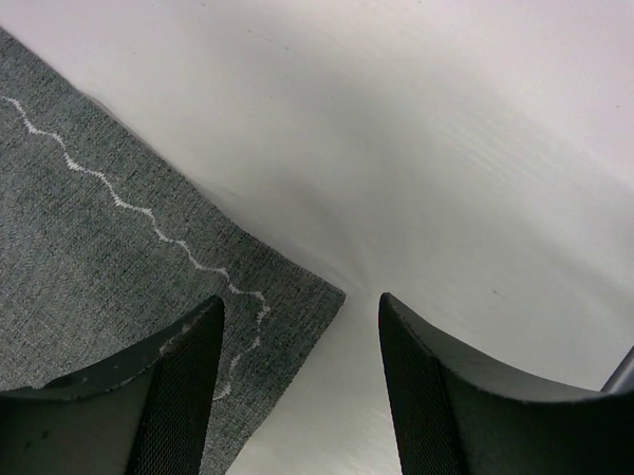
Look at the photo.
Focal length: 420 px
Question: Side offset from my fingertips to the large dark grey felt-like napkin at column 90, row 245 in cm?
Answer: left by 8.0cm

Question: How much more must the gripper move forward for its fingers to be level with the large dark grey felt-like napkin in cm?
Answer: 2.3cm

